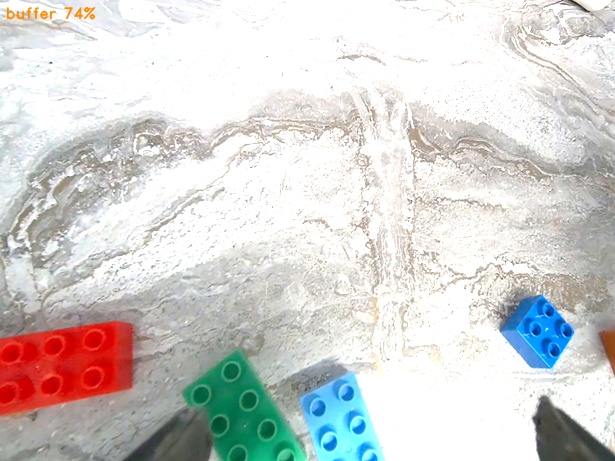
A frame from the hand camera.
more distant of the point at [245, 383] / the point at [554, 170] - The point at [554, 170]
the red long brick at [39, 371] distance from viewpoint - 0.190 m
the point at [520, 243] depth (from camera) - 0.236 m
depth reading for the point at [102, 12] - 0.273 m
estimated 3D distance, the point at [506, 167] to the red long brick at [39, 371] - 0.308 m
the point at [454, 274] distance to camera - 0.227 m
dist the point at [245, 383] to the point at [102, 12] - 0.254 m
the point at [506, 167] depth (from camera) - 0.255 m
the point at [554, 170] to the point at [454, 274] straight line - 0.130 m
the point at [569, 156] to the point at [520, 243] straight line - 0.096 m
